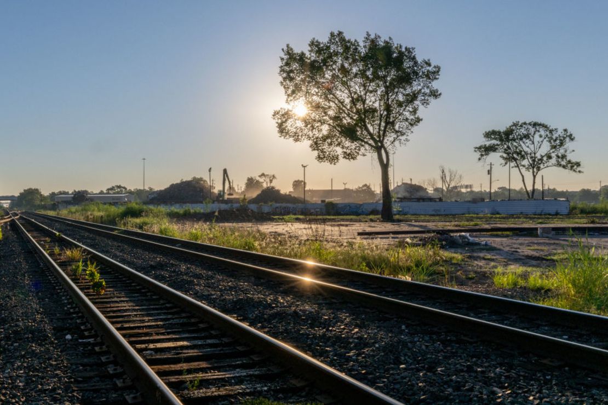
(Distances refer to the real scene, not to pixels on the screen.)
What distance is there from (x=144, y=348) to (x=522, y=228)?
20520 mm

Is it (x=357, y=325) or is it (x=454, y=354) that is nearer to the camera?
(x=454, y=354)

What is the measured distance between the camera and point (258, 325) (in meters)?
6.25

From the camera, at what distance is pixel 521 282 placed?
924 centimetres

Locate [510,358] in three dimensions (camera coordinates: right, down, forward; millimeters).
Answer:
(1894, 1436, 4727)

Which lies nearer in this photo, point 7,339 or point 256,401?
point 256,401

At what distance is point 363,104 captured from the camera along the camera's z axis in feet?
124

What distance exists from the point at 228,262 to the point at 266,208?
49220mm

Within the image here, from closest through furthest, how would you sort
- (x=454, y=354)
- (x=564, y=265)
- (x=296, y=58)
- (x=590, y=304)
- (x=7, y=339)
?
(x=454, y=354)
(x=7, y=339)
(x=590, y=304)
(x=564, y=265)
(x=296, y=58)

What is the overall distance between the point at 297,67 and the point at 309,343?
35055 mm

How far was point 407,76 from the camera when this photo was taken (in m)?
37.4

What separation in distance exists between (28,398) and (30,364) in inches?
37.7

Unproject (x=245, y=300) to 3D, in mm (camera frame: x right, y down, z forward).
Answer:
(-878, 1471, 7746)

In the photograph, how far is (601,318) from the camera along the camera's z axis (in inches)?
218

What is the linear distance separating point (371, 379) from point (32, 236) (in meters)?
24.9

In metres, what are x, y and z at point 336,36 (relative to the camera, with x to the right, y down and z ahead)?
(2.35, -12.00, 37.16)

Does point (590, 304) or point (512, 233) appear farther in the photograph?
point (512, 233)

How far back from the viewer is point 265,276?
10.0 m

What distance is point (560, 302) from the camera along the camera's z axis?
23.8ft

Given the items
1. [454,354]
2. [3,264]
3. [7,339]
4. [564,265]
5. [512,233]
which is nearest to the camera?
[454,354]

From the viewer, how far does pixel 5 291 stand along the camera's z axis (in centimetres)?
902

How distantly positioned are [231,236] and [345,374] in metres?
15.1

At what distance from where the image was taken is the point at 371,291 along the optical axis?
27.1ft
